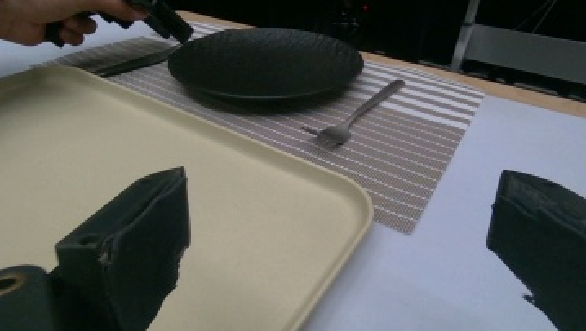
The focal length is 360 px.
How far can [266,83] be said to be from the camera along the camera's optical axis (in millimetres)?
363

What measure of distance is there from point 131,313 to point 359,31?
6.683ft

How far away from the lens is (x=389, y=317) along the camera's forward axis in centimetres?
17.2

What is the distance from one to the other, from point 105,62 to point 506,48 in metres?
1.565

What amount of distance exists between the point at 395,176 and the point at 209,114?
6.92 inches

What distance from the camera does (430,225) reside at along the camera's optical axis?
0.220m

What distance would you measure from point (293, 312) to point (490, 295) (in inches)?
4.07

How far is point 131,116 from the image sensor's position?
1.039 feet

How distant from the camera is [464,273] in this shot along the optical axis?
0.192m

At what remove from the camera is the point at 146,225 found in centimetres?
7.3

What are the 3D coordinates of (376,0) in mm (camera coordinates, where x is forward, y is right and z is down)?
(1804, 427, -844)

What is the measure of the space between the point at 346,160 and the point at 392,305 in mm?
123

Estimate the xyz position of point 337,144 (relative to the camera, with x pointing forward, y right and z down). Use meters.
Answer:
(0.292, 0.037, -0.017)

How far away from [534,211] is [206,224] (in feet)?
0.585

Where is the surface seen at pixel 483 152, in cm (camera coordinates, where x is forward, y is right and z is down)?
(28.7, 15.7, -1.1)

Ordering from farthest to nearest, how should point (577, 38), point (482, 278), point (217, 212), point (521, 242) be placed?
point (577, 38), point (217, 212), point (482, 278), point (521, 242)

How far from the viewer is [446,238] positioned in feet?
0.695

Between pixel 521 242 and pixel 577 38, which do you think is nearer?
pixel 521 242

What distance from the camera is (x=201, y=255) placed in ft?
0.651

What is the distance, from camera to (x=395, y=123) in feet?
1.058

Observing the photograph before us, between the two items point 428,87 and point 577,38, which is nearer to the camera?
point 428,87

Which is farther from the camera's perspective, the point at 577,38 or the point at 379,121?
the point at 577,38

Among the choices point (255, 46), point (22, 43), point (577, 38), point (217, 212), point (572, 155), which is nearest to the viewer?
point (217, 212)
